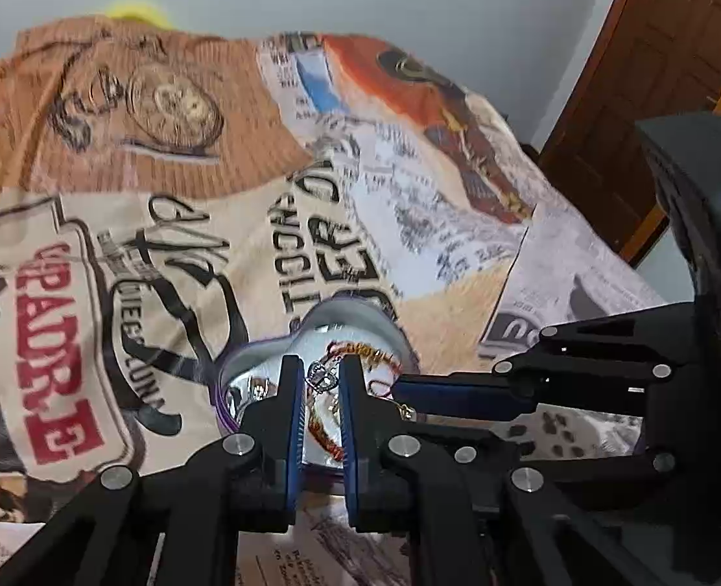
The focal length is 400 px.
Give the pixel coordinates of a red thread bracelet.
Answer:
(367,351)

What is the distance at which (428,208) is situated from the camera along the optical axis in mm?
343

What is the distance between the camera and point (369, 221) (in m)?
0.31

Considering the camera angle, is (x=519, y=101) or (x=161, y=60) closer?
(x=161, y=60)

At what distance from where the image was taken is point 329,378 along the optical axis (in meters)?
0.19

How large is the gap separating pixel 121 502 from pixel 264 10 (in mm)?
1354

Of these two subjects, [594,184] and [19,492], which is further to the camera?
[594,184]

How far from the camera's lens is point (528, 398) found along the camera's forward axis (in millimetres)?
130

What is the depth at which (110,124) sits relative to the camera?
31.5 cm

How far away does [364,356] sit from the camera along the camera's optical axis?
0.20 meters

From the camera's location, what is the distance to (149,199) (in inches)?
12.96

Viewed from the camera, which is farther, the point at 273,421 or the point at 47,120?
the point at 47,120

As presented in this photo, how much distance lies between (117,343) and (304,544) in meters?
0.14

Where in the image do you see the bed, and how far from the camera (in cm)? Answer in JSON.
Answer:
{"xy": [116, 253], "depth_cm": 24.8}

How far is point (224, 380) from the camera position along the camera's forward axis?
6.51 inches

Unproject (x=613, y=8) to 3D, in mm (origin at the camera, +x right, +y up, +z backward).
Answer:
(1332, 1382, -1313)

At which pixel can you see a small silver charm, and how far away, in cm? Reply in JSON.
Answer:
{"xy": [321, 377], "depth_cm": 19.0}

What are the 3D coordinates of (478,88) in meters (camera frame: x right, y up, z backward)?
(0.569, 0.932, -1.615)

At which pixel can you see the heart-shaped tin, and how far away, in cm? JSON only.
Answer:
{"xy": [356, 312], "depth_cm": 21.1}

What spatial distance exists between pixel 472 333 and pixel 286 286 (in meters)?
0.12

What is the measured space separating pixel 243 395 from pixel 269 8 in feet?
4.22
